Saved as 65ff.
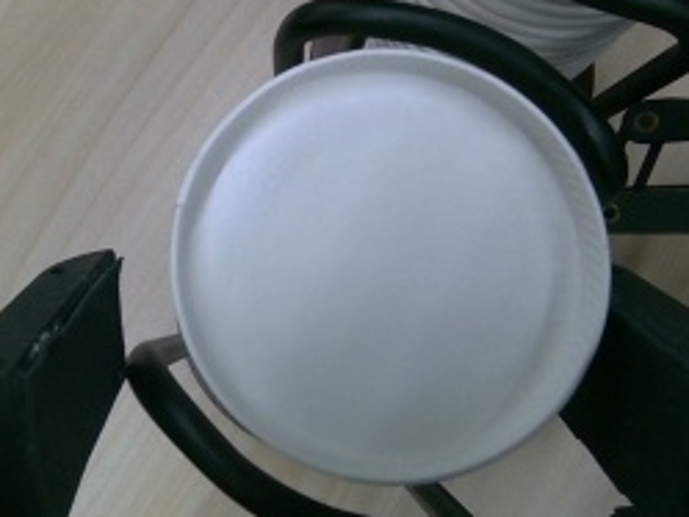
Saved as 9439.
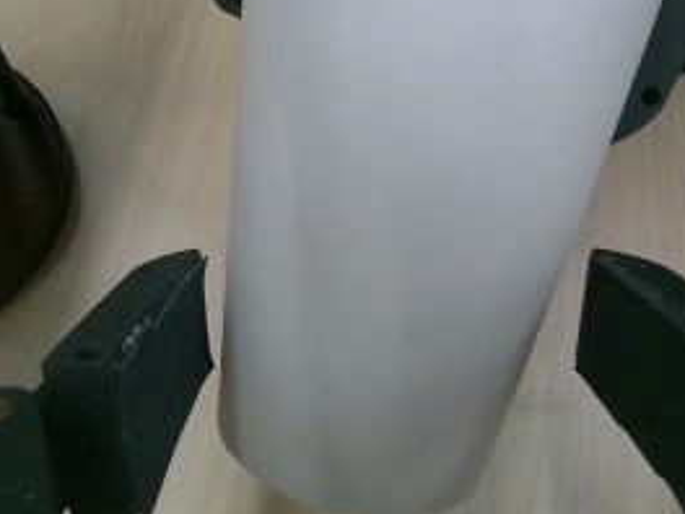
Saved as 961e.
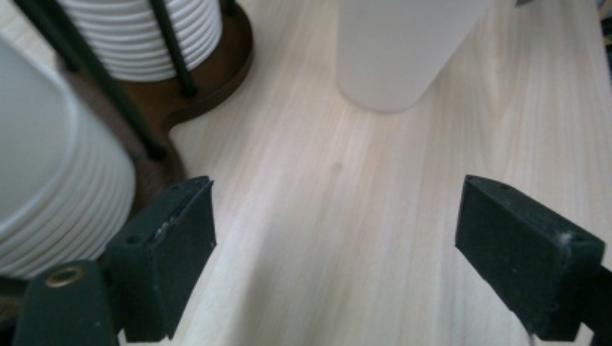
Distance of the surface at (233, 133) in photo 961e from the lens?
Estimated at 169 mm.
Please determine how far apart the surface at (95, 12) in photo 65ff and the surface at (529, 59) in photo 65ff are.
It comes to 196 mm.
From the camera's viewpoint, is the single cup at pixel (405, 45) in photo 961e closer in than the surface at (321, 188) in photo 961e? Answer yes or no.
Yes
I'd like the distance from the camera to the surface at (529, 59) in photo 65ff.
It's roughly 96 mm from the lens.
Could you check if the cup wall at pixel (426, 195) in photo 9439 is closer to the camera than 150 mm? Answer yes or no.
Yes
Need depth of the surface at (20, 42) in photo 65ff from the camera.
The depth is 223 mm.
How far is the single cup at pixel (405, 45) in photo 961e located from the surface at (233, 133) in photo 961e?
About 92 mm apart.
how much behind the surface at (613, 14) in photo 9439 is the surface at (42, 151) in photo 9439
It's 102 mm deeper.
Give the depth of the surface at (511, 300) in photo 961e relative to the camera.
Roughly 75 mm.
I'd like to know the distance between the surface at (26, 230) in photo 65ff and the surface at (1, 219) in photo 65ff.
About 11 mm.
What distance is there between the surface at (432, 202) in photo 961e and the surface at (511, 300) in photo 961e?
They're about 86 mm apart.
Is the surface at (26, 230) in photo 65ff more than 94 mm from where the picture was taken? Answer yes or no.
Yes
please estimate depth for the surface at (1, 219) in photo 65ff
It's about 214 mm away.
